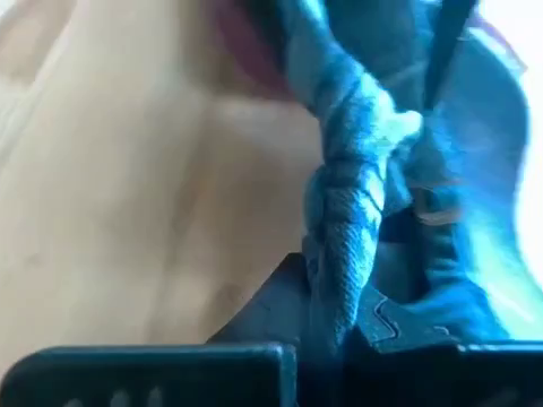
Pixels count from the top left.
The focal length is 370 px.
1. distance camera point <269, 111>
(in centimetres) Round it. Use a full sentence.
By my estimate, point <269, 111> is 22 centimetres from the camera.
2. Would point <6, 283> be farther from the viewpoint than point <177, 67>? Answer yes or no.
No.
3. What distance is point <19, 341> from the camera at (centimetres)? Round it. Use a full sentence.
From the viewpoint of this photo, point <19, 341> is 15 centimetres away.
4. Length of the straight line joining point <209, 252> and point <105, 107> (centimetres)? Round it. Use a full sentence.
Going straight from point <209, 252> to point <105, 107> covers 10 centimetres.
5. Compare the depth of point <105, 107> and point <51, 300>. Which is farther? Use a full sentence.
Between point <105, 107> and point <51, 300>, the greater distance from the camera belongs to point <105, 107>.
